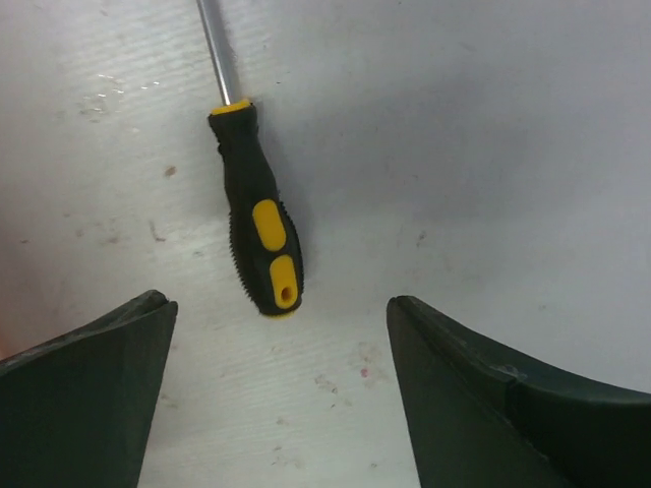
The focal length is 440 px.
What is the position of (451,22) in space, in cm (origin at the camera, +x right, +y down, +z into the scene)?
(4.2, -7.5, 15.3)

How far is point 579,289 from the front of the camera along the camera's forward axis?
0.202m

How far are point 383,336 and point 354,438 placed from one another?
0.067 meters

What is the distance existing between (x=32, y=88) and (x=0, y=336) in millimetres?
114

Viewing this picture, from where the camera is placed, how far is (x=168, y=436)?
0.739 feet

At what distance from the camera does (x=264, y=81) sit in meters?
0.156

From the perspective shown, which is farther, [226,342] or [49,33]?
[226,342]

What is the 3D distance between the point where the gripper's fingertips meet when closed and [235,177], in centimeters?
4.5

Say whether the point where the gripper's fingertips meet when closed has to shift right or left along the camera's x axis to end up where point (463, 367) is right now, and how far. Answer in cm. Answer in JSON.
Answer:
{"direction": "right", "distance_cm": 4.4}

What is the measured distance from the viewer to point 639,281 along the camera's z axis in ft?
0.664

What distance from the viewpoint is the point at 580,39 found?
0.521 feet

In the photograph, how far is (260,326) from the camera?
7.87 inches

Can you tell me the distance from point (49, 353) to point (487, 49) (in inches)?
6.33

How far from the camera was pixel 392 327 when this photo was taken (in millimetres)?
152

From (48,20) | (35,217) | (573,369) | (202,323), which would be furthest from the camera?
(573,369)

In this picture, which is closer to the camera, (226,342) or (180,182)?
(180,182)

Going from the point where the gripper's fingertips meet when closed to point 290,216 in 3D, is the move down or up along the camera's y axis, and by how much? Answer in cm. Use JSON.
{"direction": "up", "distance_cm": 2.9}

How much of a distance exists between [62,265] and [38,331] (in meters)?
0.039

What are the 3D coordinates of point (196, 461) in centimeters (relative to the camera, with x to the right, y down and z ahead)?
(-7.0, 11.8, 23.5)

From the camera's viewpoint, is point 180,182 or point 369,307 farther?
point 369,307

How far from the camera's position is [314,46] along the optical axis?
0.153 metres

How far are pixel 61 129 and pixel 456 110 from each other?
0.146 meters

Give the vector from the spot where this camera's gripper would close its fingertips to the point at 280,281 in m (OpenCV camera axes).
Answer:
(-0.001, -0.004, 0.016)

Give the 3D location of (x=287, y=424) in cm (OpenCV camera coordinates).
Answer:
(-2.0, 9.3, 22.7)

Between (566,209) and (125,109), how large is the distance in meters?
0.176

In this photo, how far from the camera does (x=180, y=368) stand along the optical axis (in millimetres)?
207

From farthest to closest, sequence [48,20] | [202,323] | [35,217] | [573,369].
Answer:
[573,369]
[202,323]
[35,217]
[48,20]
